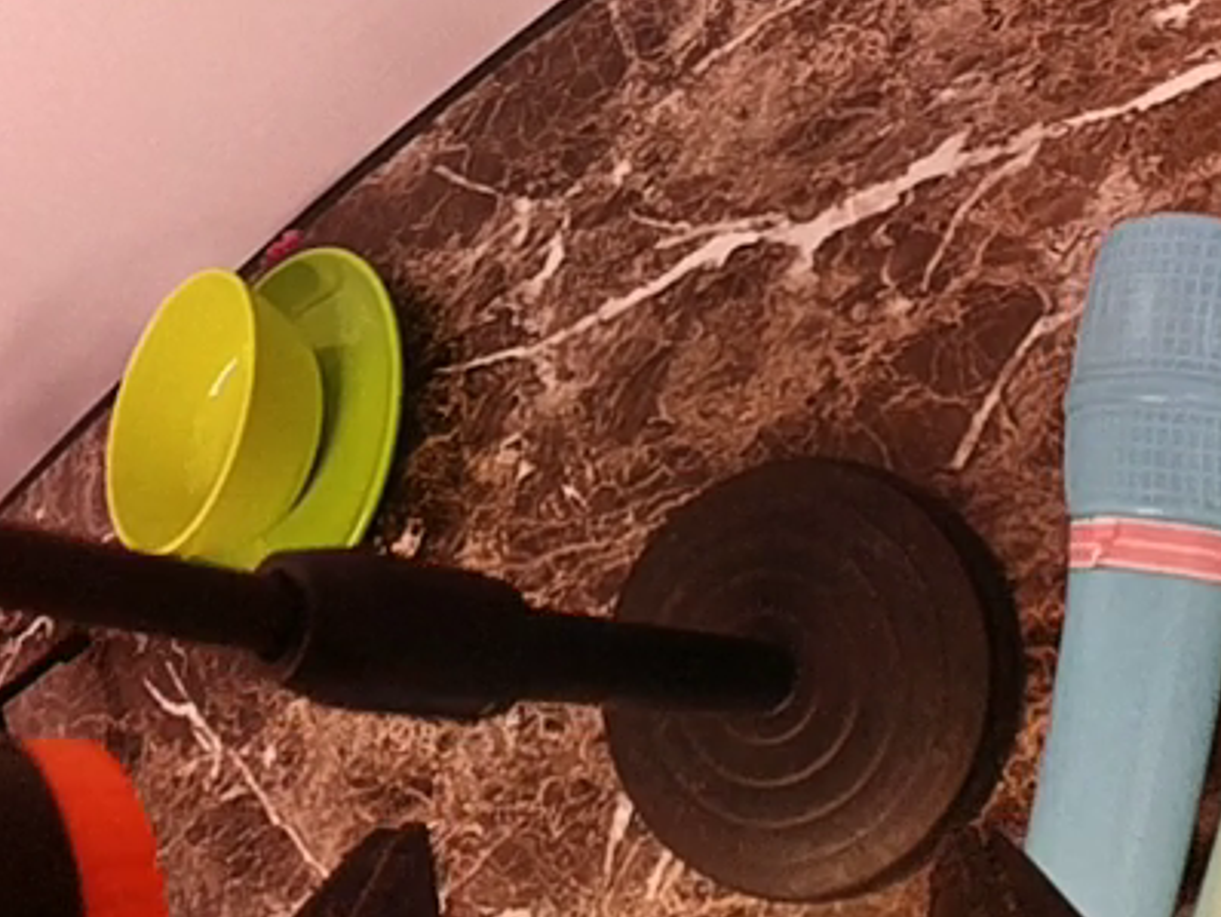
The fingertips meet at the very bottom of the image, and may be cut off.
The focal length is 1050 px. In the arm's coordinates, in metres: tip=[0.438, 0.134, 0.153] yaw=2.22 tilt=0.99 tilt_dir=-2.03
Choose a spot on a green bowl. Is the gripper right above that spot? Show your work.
Green bowl: at (222, 498)
Where the gripper would land: (1028, 808)
Offset right in the image: about -0.251 m
Offset up in the image: about 0.094 m
Image right, in the arm's axes = (cos(yaw), sin(yaw)) = (cos(2.22), sin(2.22)) = (-0.605, 0.797)
Image up, in the arm's axes = (-sin(yaw), cos(yaw)) = (-0.797, -0.605)
Move = offset right * image right + offset up * image up = -0.251 * (-0.605, 0.797) + 0.094 * (-0.797, -0.605) = (0.077, -0.257) m
Goal = tip + move = (0.438, 0.134) + (0.077, -0.257) = (0.515, -0.123) m
Distance to move = sqrt(0.077^2 + (-0.257)^2) = 0.268 m
Lined up (within 0.02 m)? 0.268 >= 0.02, so no
